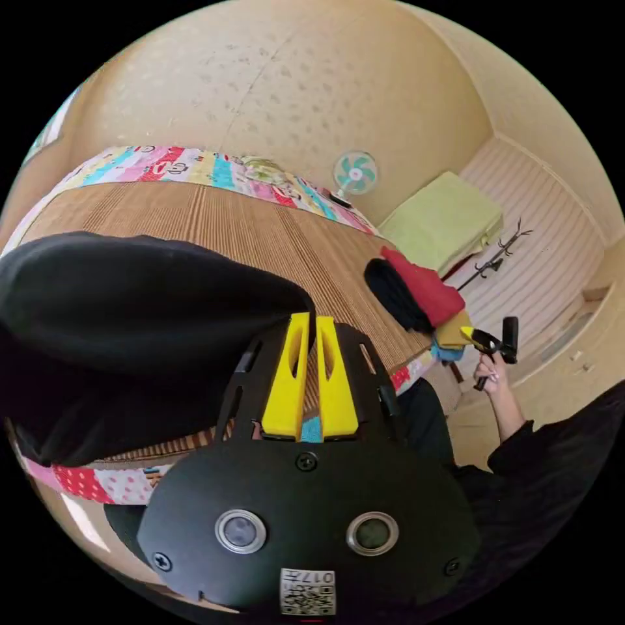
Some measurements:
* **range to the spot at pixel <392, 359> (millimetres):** 436
